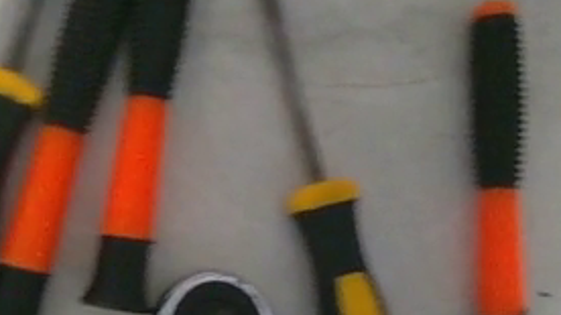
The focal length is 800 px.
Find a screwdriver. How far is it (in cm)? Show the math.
Pixel: (494, 31)
Opposite edges: (470, 96), (521, 95)
Span in pixels = sqrt((521 - 470)**2 + (96 - 95)**2) = 51 px
Actual span ~ 1.2 cm
Depth = focal length * actual span / span in pixels = 800 * 1.2 / 51 = 18.8 cm
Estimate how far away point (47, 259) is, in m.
0.176
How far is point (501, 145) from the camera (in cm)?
19.5
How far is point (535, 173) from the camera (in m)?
0.208
